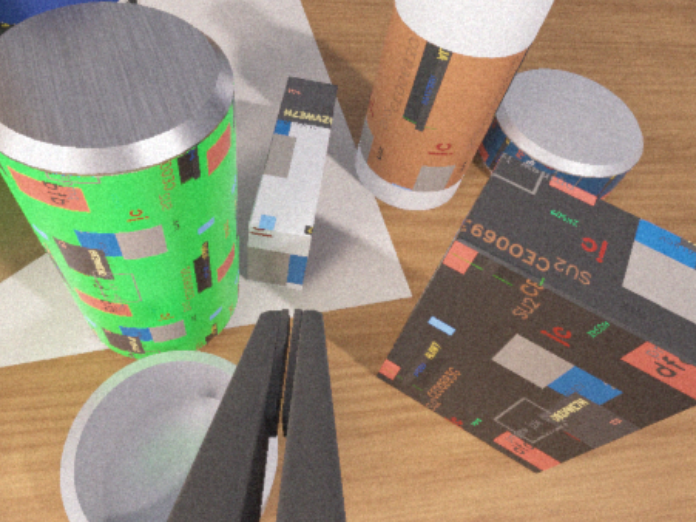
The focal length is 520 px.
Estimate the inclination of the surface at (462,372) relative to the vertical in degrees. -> 0
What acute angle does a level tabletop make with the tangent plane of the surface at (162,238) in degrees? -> 90
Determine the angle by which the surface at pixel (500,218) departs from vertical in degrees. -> 90
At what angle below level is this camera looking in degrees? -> 56
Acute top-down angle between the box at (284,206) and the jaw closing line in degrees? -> 83
